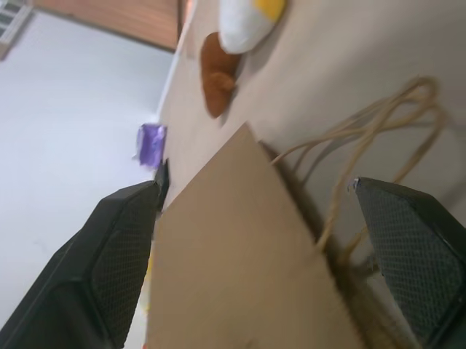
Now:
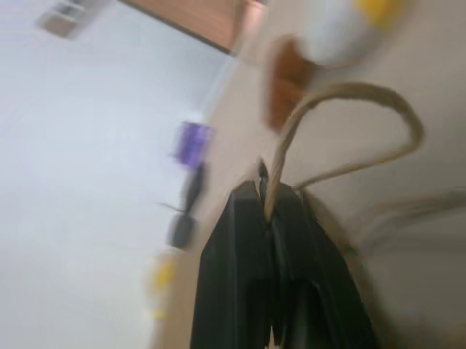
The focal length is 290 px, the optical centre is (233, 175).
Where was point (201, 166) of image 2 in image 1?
[163, 162]
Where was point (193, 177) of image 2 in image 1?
[161, 174]
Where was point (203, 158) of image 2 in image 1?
[165, 155]
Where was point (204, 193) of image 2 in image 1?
[171, 187]
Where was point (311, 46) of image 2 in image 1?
[227, 39]
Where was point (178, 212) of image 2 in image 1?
hidden
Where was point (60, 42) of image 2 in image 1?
out of view
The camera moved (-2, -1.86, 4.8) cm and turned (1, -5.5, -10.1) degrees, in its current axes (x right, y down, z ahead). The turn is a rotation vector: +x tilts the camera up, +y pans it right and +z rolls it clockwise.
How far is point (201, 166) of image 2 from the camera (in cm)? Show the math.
Match in image 1: (163, 162)
Lens distortion: small
Without the rotation = (163, 162) rotated by (-1, 5.5, 10.1) degrees = (195, 158)
Shift in y = 158 − 166 = -8 px, too small to triangulate
Depth ≈ 66.6 cm
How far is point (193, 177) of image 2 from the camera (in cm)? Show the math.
Match in image 1: (161, 174)
Lens distortion: small
Without the rotation = (161, 174) rotated by (-1, 5.5, 10.1) degrees = (191, 169)
Shift in y = 169 − 177 = -8 px, too small to triangulate
Depth ≈ 67.2 cm
